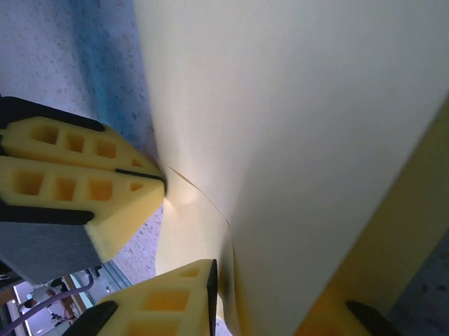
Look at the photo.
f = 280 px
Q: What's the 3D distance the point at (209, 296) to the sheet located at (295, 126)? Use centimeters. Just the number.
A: 4.7
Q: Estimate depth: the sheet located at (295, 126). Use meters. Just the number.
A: 0.065
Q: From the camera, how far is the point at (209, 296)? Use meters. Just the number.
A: 0.068
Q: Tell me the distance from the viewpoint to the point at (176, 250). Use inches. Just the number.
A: 5.5
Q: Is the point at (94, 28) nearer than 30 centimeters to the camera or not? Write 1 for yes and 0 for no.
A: 1
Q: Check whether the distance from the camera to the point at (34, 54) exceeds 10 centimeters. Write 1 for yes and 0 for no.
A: 1
